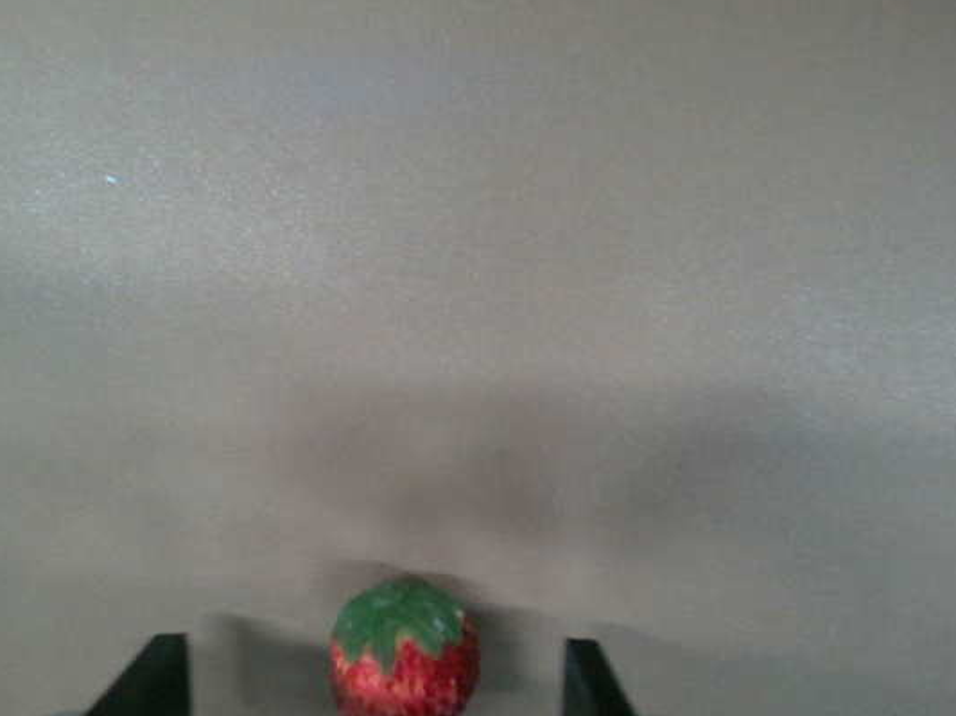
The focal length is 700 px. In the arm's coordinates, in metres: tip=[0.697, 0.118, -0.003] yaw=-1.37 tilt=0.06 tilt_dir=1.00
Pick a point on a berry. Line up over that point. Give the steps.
Berry: pixel (404, 663)
Where the gripper would land: (382, 657)
Gap right in the image ≈ 0.006 m
Gap up in the image ≈ 0.011 m
Image right, in the arm's axes = (cos(yaw), sin(yaw)) = (cos(-1.37), sin(-1.37)) = (0.199, -0.980)
Image up, in the arm's axes = (-sin(yaw), cos(yaw)) = (0.980, 0.199)
Move = gap right × image right + gap up × image up = 0.006 × (0.199, -0.980) + 0.011 × (0.980, 0.199) = (0.012, -0.004) m
New position = tip + move = (0.697, 0.118) + (0.012, -0.004) = (0.709, 0.114) m
Distance to move = √(0.012² + (-0.004)²) = 0.013 m
Lined up to begin with (within 0.02 m)? 0.013 < 0.02, so yes
